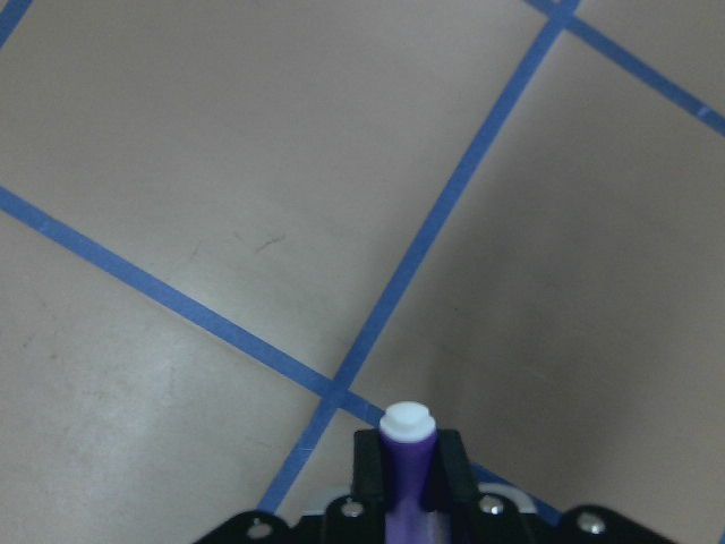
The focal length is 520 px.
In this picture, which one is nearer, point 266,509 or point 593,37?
point 266,509

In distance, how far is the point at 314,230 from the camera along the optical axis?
0.281 meters

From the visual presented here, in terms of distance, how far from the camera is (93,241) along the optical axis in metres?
0.270

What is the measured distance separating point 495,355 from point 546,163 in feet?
0.363

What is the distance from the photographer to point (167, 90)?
276mm

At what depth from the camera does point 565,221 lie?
0.294 m

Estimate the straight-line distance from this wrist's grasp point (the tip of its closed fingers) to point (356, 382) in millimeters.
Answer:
121

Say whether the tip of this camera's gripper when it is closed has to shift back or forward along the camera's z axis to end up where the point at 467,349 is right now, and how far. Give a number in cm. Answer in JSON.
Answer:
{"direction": "forward", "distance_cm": 12.6}

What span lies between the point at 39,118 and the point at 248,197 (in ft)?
0.375

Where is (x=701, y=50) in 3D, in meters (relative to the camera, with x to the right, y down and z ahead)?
(0.196, -0.129, 0.305)

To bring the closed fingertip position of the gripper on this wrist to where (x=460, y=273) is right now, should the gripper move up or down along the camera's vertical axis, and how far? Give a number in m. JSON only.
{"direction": "up", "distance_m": 0.057}

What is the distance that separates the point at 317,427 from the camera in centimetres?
27.8

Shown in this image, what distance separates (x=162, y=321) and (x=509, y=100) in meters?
0.223

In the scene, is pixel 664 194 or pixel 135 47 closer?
pixel 135 47

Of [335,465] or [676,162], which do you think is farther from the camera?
[676,162]

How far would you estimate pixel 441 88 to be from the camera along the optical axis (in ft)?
0.950

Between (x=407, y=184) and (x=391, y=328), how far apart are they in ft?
0.259

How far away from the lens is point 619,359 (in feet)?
0.965

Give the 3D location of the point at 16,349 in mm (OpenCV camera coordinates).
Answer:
(-178, 40, 265)

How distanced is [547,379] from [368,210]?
0.136 meters

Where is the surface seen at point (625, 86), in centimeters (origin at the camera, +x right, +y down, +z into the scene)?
(14.8, -10.6, 30.0)

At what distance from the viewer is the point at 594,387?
292 millimetres

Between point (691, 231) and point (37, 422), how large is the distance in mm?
369

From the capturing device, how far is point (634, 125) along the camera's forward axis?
29.9cm

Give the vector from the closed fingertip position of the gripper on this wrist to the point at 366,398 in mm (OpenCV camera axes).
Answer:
(-12, 10, 120)
